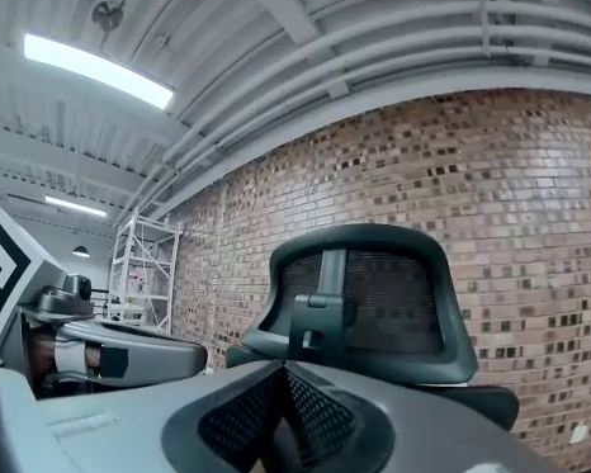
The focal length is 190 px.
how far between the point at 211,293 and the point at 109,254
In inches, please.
192.2 in.
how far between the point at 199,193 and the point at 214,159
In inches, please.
18.3 in.
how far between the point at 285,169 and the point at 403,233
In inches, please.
55.8 in.
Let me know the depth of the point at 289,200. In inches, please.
55.4 in.
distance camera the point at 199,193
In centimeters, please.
227.3 cm.
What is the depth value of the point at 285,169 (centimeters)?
152.2 cm.
